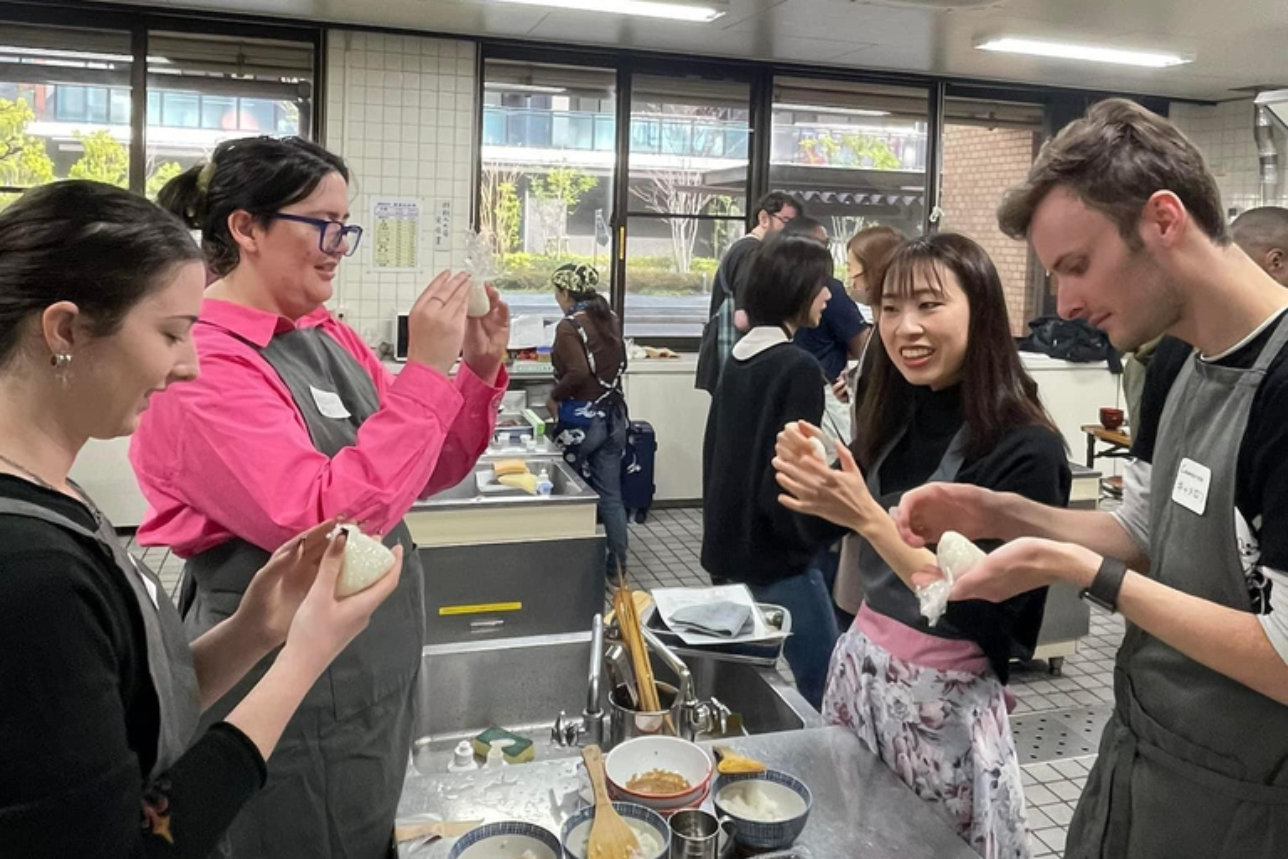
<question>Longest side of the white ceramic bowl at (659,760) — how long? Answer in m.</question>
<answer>around 0.135 m</answer>
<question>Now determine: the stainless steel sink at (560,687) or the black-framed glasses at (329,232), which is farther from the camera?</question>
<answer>the stainless steel sink</answer>
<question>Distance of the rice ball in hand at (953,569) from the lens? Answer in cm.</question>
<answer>around 158.7 cm</answer>
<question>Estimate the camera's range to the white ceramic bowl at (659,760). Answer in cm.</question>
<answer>around 170.1 cm</answer>
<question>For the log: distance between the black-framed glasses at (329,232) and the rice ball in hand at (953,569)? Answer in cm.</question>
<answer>around 89.8 cm</answer>
